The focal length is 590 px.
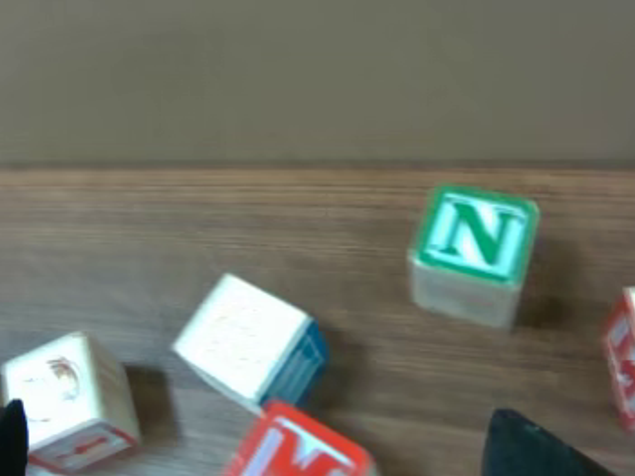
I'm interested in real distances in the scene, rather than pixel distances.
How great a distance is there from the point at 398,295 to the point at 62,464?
0.121 m

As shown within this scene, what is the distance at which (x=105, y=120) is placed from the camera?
0.770 ft

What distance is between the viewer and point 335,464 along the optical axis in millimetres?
148

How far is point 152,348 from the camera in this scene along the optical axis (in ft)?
0.678

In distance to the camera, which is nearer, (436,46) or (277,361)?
(277,361)

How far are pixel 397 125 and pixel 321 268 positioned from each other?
2.33 inches

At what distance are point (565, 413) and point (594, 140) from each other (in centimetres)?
9.5

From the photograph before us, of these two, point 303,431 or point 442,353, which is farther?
point 442,353

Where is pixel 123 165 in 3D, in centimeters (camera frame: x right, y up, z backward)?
(-8.8, 3.3, -25.8)

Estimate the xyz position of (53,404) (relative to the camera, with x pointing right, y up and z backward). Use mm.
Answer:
(-79, -50, -169)

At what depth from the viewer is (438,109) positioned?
0.208 m

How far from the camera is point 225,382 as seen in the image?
0.163 meters

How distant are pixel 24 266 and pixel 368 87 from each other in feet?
0.518

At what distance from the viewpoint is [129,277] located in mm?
225

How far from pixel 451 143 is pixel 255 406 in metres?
0.121

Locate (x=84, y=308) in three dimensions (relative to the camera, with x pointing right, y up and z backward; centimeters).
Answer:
(-9.1, -2.7, -22.0)

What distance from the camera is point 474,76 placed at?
193mm

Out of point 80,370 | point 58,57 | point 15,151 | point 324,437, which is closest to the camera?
point 324,437

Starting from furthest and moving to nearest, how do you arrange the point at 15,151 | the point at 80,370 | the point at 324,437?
the point at 15,151 → the point at 80,370 → the point at 324,437

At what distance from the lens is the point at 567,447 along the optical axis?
0.082 metres

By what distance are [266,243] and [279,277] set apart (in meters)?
0.016

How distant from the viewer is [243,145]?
0.238m

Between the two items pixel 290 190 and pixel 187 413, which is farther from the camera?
pixel 290 190
